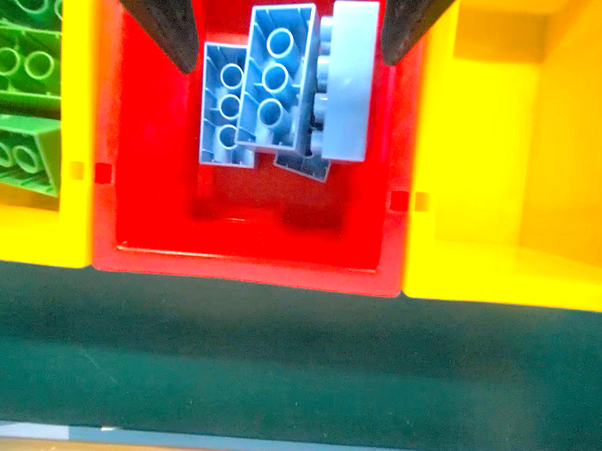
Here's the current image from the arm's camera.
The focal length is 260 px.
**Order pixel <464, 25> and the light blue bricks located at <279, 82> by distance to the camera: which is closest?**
The light blue bricks located at <279, 82>

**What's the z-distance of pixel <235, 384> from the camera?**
18.8 cm

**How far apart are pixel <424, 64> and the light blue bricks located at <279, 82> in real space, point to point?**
6.3 cm

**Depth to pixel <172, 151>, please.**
13.9 cm

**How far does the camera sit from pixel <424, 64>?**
9.4 cm

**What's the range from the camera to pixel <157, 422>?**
18.9 cm

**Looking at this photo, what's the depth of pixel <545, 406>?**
19.5 cm

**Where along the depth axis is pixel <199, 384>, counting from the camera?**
18.7 cm

